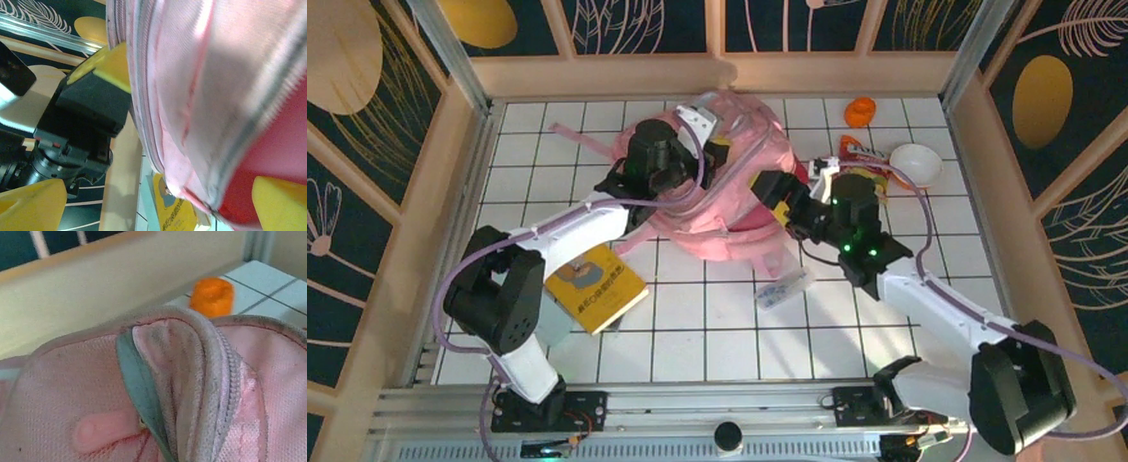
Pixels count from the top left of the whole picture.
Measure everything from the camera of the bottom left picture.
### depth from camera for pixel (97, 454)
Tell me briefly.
The picture puts pixel (97, 454) at a depth of 15.4 cm.

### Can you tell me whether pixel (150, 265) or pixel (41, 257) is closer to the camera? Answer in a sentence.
Checking pixel (150, 265) against pixel (41, 257), the one with less depth is pixel (41, 257).

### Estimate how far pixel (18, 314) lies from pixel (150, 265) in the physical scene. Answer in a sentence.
A string stretched from pixel (150, 265) to pixel (18, 314) would measure 21.6 cm.

